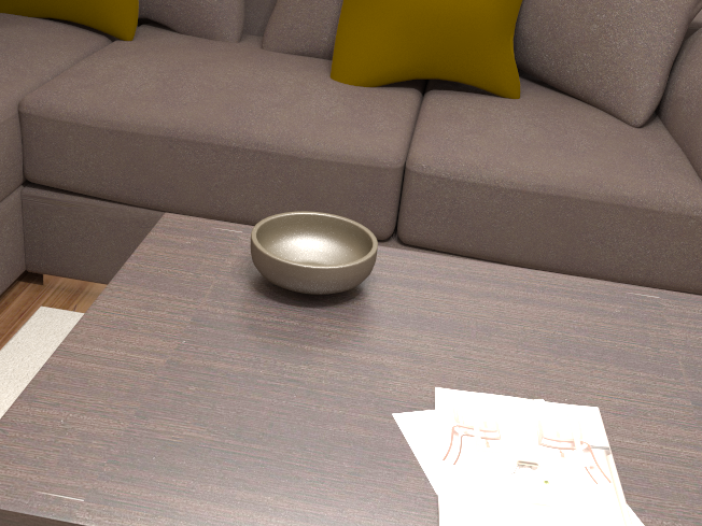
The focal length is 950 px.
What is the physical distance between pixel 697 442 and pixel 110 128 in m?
1.61

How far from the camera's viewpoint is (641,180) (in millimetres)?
2310

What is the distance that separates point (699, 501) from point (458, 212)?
1198 millimetres

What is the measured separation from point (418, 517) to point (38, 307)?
169cm

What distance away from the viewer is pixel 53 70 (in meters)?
2.64

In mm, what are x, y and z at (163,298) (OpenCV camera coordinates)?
(-310, 59, 1567)

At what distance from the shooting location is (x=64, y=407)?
1.28 metres

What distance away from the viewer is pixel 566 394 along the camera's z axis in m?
1.44

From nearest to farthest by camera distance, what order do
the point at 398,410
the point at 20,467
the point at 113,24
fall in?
the point at 20,467 → the point at 398,410 → the point at 113,24

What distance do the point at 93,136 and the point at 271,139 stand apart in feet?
1.51

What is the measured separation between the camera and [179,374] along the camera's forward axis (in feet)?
4.52

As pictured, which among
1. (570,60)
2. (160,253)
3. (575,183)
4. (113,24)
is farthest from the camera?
(113,24)

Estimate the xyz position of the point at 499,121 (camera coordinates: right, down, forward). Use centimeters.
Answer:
(39, -38, 257)

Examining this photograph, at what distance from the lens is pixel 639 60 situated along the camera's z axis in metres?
2.58

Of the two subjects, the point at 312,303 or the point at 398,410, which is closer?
the point at 398,410

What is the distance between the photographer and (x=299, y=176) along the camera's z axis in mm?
2364

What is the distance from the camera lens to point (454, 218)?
2.36m

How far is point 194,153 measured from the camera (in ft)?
7.80

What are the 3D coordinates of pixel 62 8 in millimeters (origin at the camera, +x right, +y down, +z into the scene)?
(-900, -797, 2967)

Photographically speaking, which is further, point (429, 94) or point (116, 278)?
point (429, 94)

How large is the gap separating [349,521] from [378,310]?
0.52 metres

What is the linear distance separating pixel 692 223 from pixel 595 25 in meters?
0.69
